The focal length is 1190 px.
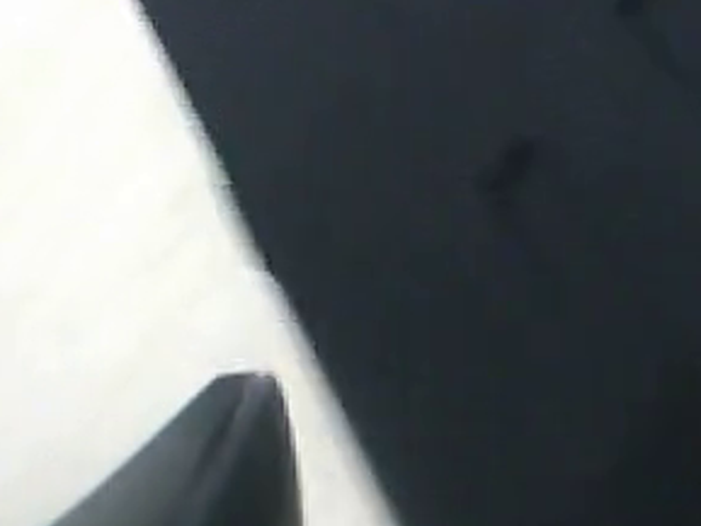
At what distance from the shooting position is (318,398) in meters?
0.299

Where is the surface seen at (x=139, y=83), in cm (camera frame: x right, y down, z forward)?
(-6.6, -5.7, 38.5)

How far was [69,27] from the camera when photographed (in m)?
0.421

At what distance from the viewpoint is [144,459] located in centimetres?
10.0

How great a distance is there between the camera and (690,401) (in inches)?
5.01

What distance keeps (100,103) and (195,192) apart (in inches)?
2.54

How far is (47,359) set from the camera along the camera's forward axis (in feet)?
1.249

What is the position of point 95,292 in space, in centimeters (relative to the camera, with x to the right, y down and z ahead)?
(-7.6, 0.8, 37.3)

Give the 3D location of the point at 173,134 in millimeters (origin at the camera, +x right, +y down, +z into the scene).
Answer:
(-53, -39, 367)

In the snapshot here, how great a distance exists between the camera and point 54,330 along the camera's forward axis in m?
0.382

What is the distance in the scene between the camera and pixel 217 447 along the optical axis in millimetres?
101

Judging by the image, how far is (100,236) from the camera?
378 mm

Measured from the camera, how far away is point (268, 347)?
31.7 centimetres

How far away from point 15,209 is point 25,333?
46mm
